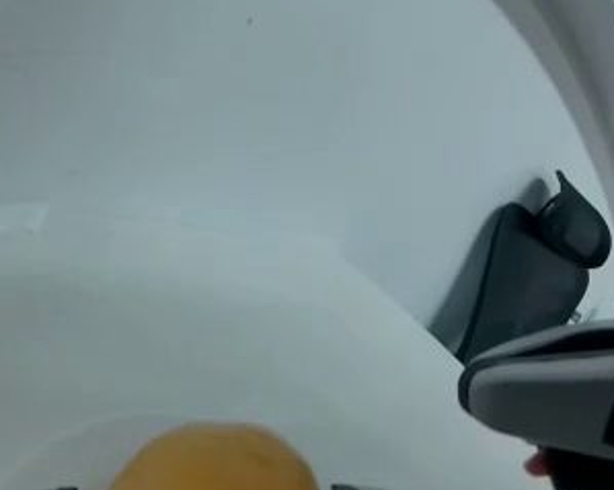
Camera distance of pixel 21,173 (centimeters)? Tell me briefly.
From the lens, pixel 21,173 is about 29.5 cm away.
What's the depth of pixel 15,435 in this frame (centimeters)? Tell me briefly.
The range from the camera to pixel 15,435 is 8.4 cm.
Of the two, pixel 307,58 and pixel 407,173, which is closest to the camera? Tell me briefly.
Between pixel 307,58 and pixel 407,173, the one that comes first in depth is pixel 307,58.
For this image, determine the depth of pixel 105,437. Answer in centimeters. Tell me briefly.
Pixel 105,437 sits 11.0 cm from the camera.
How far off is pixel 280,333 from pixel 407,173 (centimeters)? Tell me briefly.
Pixel 407,173 and pixel 280,333 are 43.0 cm apart.
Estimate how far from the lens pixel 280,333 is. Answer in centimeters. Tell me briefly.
Pixel 280,333 lies at roughly 27.4 cm from the camera.
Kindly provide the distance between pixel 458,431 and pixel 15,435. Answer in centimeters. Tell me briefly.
A string stretched from pixel 458,431 to pixel 15,435 would measure 34.3 cm.
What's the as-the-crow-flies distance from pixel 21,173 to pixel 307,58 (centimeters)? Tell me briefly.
As the crow flies, pixel 21,173 to pixel 307,58 is 40.0 cm.
